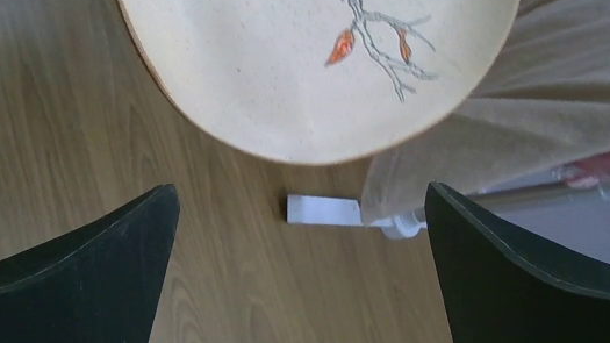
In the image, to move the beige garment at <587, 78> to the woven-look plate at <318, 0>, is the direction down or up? up
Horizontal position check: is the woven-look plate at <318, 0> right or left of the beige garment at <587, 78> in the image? left
